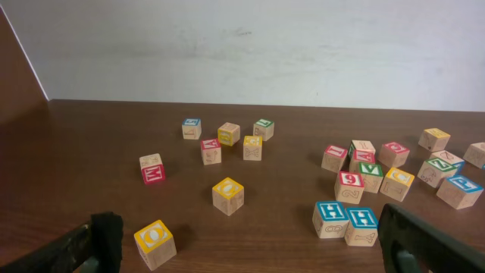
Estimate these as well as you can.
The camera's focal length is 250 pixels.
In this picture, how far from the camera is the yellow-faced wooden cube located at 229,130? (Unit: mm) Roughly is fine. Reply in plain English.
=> Seen from the camera, the yellow-faced wooden cube located at 229,130 lies at a depth of 453 mm.
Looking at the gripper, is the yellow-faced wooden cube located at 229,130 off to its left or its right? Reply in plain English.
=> With respect to the fingers, the yellow-faced wooden cube located at 229,130 is located on the left.
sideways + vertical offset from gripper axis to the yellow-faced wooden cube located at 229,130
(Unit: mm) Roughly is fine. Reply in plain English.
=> To center the yellow-faced wooden cube located at 229,130 on the tool axis, the gripper moves 24 mm left and 116 mm down.
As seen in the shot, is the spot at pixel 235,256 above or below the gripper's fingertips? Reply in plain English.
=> The spot at pixel 235,256 appears below the gripper's fingertips in the shot.
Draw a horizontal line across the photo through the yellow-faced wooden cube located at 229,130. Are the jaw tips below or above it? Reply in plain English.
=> The jaw tips appear below the yellow-faced wooden cube located at 229,130 in the photo.
